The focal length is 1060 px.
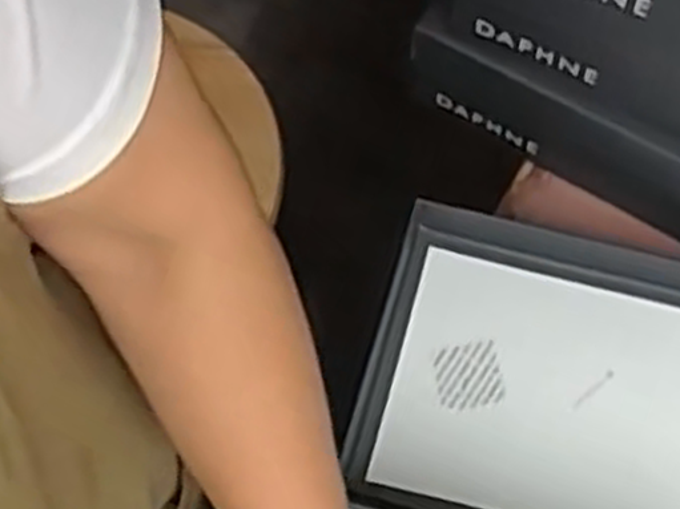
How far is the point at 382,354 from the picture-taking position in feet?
2.155

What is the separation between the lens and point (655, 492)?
606 millimetres

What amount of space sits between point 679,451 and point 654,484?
0.086 feet

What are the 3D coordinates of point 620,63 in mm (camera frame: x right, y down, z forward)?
(146, -99, 550)

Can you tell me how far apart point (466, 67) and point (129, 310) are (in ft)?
1.010

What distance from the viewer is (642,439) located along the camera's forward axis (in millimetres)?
619

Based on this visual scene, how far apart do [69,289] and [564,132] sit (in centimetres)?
33.9

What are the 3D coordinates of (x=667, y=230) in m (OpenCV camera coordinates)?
(0.209, -0.015, 0.666)

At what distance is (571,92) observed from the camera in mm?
600

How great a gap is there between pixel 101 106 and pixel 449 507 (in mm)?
387

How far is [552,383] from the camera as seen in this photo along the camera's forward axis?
0.636 m

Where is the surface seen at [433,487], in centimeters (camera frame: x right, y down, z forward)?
(5.5, 13.7, 61.5)

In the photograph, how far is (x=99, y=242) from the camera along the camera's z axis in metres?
0.371

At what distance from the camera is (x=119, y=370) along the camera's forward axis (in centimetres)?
43.1

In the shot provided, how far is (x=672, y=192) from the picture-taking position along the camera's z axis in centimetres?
61.6

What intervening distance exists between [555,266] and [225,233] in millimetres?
329

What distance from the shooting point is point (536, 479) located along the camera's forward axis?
616 millimetres

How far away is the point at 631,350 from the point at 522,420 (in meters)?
0.080
